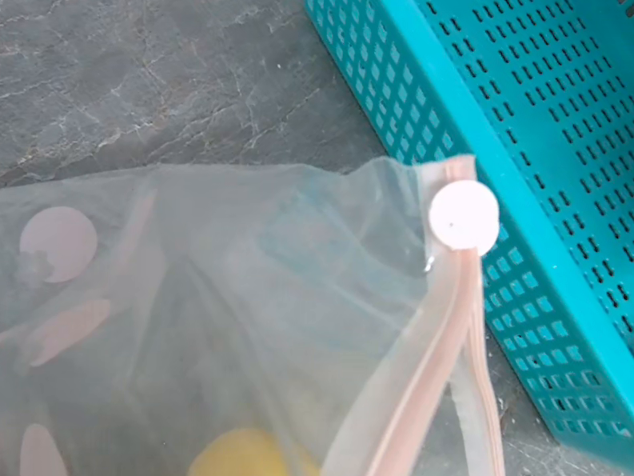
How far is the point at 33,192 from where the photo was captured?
253mm

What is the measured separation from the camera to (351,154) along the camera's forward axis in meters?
0.301

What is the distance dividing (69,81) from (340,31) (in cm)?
13.9

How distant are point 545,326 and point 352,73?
6.35 inches

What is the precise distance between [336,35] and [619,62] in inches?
7.99

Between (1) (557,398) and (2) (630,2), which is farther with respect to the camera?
(2) (630,2)

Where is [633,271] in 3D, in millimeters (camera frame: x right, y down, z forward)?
(186, 19, 308)

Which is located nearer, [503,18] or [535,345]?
[535,345]

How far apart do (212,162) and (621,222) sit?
0.798 ft

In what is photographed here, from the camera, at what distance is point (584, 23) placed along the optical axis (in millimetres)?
370

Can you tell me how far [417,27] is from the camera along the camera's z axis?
20.1 centimetres

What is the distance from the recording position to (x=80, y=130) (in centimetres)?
27.4

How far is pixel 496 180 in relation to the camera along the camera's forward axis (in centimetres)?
18.4

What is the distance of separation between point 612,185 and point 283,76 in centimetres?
20.7

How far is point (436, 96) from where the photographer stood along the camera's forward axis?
194mm

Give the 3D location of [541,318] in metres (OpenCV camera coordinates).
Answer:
(0.091, 0.031, 0.210)

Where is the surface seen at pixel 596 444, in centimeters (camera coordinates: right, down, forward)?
(12.5, 8.7, 22.7)

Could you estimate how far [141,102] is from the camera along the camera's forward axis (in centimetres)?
28.6

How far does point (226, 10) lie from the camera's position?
1.042 ft

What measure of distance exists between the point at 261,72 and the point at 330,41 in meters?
0.041
